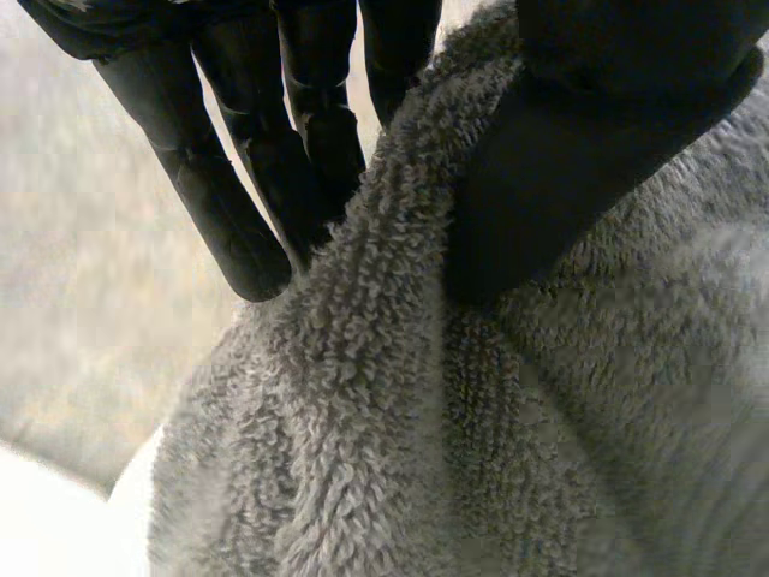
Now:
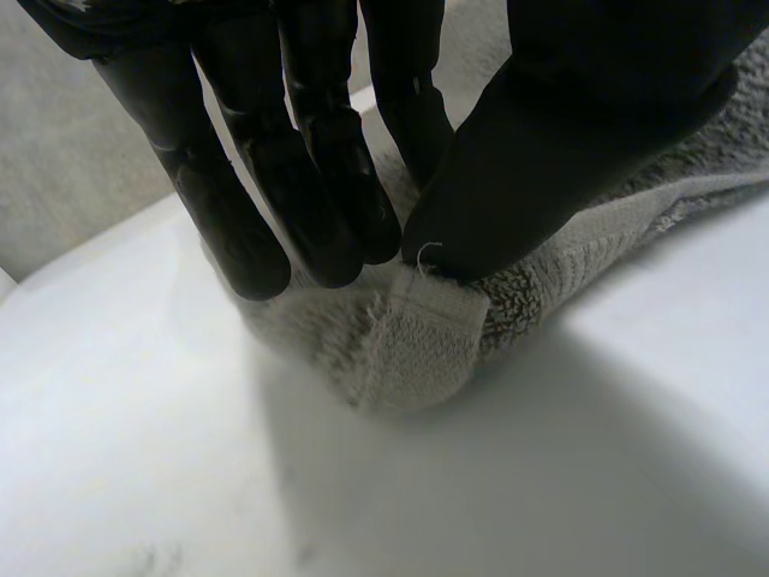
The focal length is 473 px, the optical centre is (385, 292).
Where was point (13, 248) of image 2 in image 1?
[95, 454]
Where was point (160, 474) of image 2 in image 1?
out of view
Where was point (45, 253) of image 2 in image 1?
[122, 448]
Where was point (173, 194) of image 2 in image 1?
[212, 358]
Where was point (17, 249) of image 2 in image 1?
[99, 454]
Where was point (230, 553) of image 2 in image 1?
out of view
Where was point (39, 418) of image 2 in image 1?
out of view
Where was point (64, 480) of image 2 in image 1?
out of view
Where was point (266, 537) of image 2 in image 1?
out of view
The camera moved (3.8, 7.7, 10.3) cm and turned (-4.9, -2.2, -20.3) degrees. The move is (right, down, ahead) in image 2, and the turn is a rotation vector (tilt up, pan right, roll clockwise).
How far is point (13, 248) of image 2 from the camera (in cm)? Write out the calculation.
In image 1: (95, 454)
Lens distortion: small
With the camera's turn undone = (95, 454) rotated by (4.9, 2.2, 20.3) degrees = (94, 306)
Disparity in x = 94 − 13 = 81 px
Pixels from centre = 94 − 385 = -291 px
Depth = (focal length × move right − pixels from centre × move ahead) / disparity = (473 × 3.8 − (-291) × 10.3) / 81 = (1797.4 − (-2997.3)) / 81 = 4794.7 / 81 = 59.2 cm
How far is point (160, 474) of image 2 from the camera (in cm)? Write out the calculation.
In image 1: out of view, so can't triangulate
Depth by eye ≈ 14.9 cm
